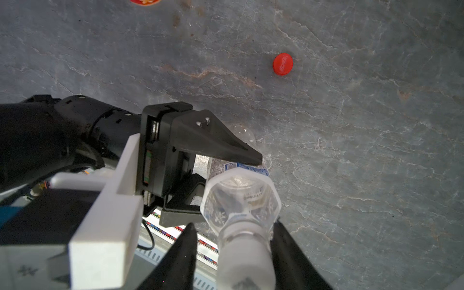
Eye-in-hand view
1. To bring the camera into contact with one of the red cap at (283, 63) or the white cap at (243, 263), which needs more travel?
The red cap.
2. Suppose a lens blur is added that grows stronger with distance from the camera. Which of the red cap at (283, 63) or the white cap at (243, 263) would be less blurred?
The white cap.
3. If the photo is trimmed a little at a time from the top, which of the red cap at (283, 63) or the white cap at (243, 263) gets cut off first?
The red cap.
